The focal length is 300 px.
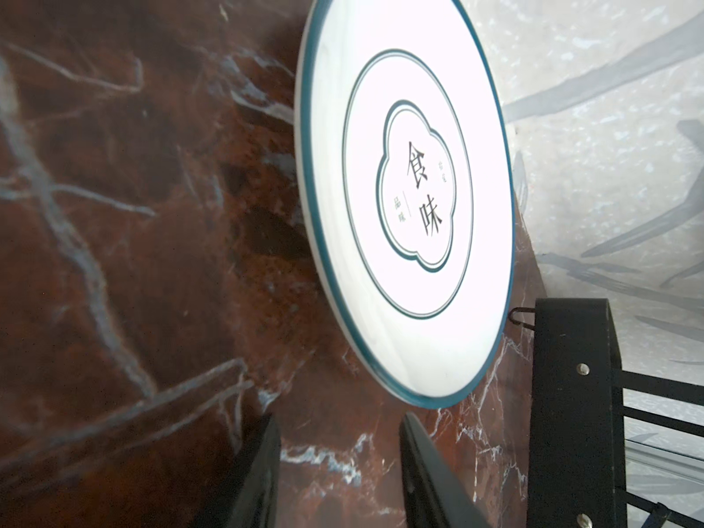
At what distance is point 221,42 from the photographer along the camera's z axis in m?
0.091

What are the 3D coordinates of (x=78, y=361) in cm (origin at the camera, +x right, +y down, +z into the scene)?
(-6.1, 2.0, 6.4)

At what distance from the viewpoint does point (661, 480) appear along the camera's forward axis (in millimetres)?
657

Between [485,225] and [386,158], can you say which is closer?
[386,158]

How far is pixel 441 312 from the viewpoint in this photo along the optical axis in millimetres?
179

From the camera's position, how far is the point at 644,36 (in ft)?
0.749

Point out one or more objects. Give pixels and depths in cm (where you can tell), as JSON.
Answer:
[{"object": "black wire dish rack", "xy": [573, 388]}, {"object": "ringed emblem", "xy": [403, 183], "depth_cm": 15.5}]

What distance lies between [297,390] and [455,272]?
0.131m

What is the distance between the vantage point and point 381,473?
5.57 inches

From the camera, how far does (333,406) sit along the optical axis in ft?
0.395

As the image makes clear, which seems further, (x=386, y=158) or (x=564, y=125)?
(x=564, y=125)

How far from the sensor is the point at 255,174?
98 millimetres

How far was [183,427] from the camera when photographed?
79 mm

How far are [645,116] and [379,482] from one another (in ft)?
1.135

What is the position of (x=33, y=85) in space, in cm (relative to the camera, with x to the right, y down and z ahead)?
(-6.7, -3.5, 6.0)

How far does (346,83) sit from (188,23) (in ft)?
0.189

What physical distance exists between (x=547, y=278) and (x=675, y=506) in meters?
0.612

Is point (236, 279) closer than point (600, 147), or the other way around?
point (236, 279)
